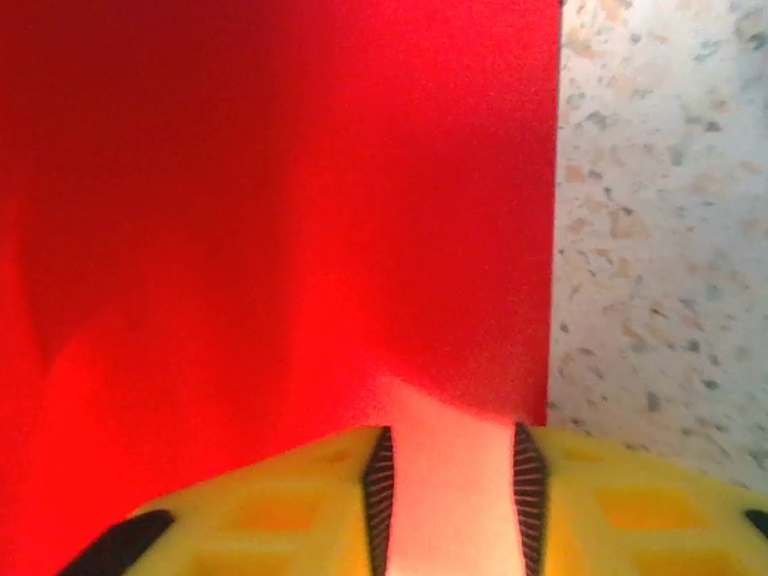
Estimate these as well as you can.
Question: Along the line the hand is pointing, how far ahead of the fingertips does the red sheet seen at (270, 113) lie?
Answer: 3.0 cm

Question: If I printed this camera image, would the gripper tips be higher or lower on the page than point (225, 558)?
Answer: higher

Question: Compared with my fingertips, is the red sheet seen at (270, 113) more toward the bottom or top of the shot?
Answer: top

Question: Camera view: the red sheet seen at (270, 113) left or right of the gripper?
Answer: left

